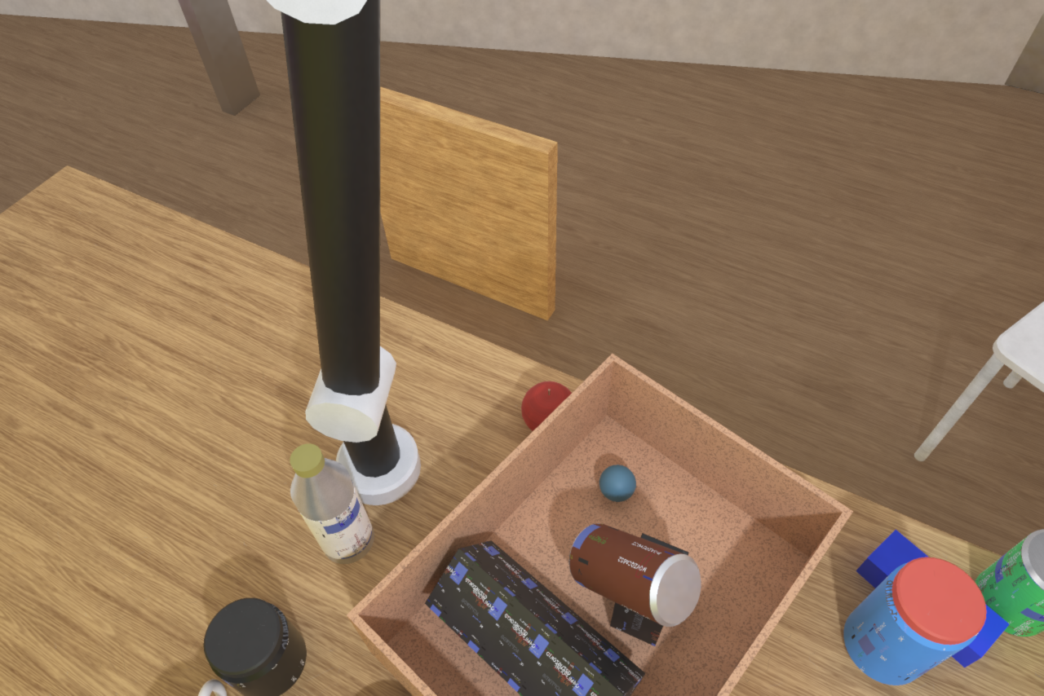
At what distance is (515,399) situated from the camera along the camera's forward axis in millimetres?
974

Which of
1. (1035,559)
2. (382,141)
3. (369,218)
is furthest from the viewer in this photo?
(382,141)

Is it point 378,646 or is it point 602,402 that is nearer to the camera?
point 378,646

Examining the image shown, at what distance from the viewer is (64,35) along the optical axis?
3263 millimetres

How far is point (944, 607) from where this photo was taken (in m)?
0.655

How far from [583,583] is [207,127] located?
2.661 metres

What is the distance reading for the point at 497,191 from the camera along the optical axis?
1.905 meters

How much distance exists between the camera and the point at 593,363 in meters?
2.115

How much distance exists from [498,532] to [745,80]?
2590 mm

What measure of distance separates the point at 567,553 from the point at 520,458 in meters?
0.133

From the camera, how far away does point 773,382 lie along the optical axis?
206.1cm

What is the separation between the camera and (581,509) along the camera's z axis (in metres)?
0.874

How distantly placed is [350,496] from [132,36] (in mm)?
3277

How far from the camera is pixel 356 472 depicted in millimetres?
876

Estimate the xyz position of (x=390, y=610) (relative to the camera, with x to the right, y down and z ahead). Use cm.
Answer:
(-13.2, 26.3, 74.6)

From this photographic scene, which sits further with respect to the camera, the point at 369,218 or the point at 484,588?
the point at 484,588

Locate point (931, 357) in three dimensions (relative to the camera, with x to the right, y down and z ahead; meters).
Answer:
(1.151, 0.026, 2.100)
